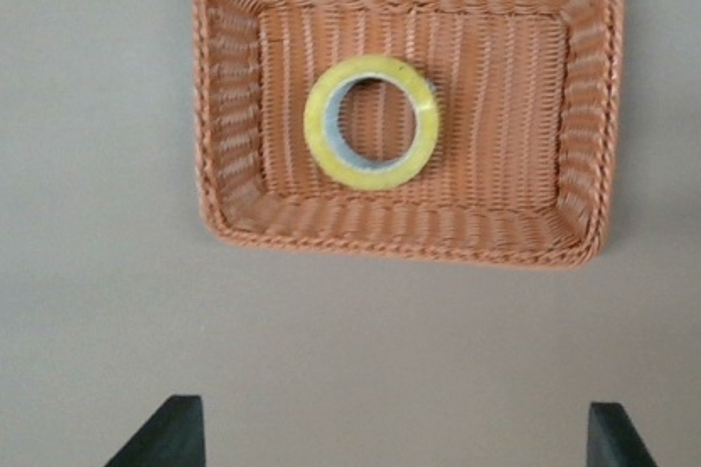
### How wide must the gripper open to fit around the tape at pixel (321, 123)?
About 12 centimetres

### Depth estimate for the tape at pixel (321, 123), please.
About 55 centimetres

